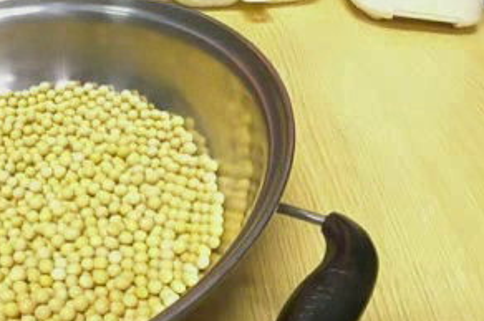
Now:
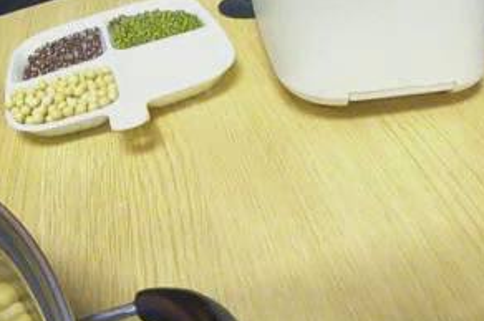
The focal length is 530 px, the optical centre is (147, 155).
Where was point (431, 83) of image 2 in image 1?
[444, 16]
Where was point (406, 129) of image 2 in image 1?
[422, 40]
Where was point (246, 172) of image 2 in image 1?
[324, 41]
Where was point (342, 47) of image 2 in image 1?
out of view
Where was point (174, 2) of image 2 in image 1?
out of view
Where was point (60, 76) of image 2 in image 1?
out of view
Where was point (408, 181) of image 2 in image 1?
[420, 60]
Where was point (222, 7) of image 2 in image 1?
out of view
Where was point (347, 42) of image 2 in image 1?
out of view
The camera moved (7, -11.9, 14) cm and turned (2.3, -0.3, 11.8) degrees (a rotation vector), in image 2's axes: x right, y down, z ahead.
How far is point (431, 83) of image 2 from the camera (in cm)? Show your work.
In image 1: (444, 16)
Lens distortion: too large to triangulate
Depth ≈ 23.7 cm
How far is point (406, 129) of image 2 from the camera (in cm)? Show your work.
In image 1: (422, 40)
Lens distortion: too large to triangulate
Depth ≈ 24.3 cm
